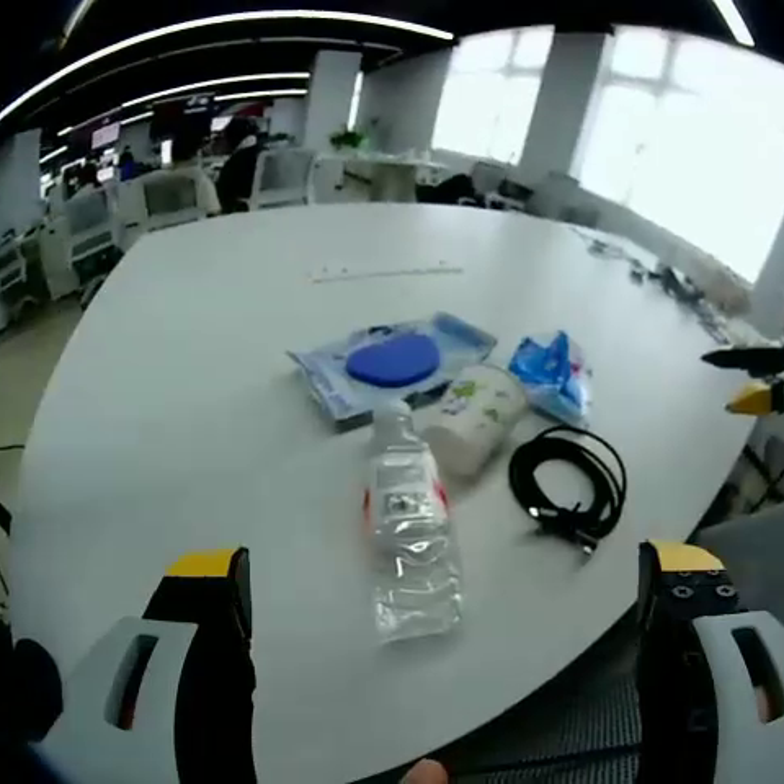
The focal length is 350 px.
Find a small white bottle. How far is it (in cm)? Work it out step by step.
Pixel: (409, 523)
Edges: (367, 523), (448, 516)
Size in pixels = √((448 − 367)² + (523 − 516)²) = 81 px
True size ≈ 4.8 cm
Distance from the camera = focal length × true size ÷ size in pixels = 350 × 4.8 ÷ 81 = 20.7 cm
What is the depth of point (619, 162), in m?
1.892
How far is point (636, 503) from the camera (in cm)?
29.0
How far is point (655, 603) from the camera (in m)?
0.069
